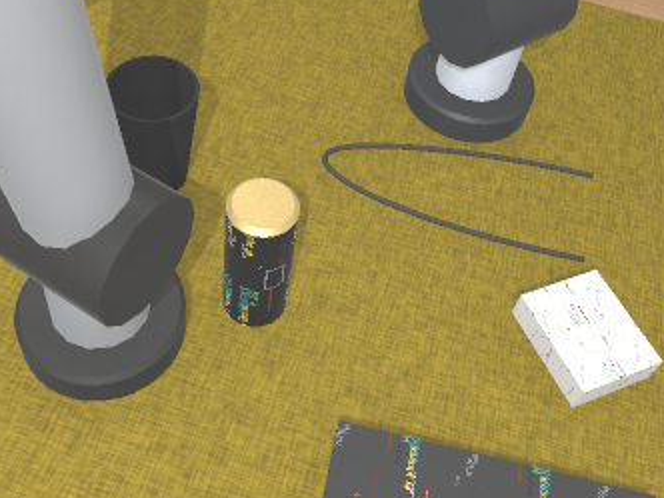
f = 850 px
1. i need the depth for the box at pixel (585,337)
about 27.4in
2. depth from camera for point (501,71)
about 31.4in
3. How far back from the lens is point (85,269)?
about 20.3in
4. Less than 50in from the camera: is that where point (623,429) is?
yes
